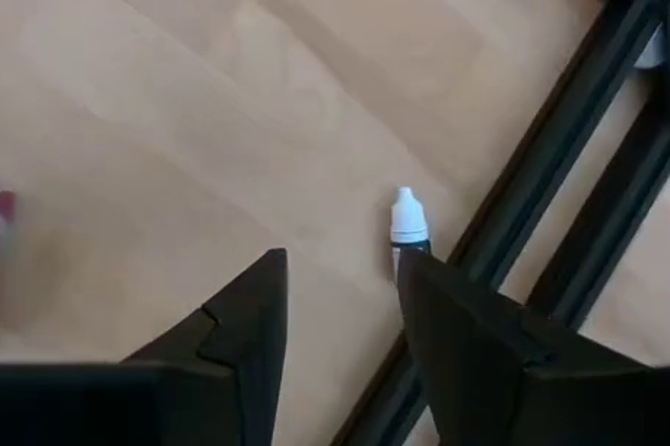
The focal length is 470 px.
Prompt: If someone named the wrong side of the black frame rail at [651, 2] for the white cap at [407, 219] from the camera's view, which side would the error say: left or right?
Response: right

Prompt: Calling sorted(objects, key=lambda o: o.y) on pixel coordinates with y pointing down, which is first, the black frame rail at [651, 2] or the white cap at [407, 219]?
Response: the black frame rail

Prompt: If a box is put right beside the black frame rail at [651, 2] on its left-hand side in the picture, is it horizontally closer to the white cap at [407, 219] than the black frame rail at [651, 2] is?
Response: yes

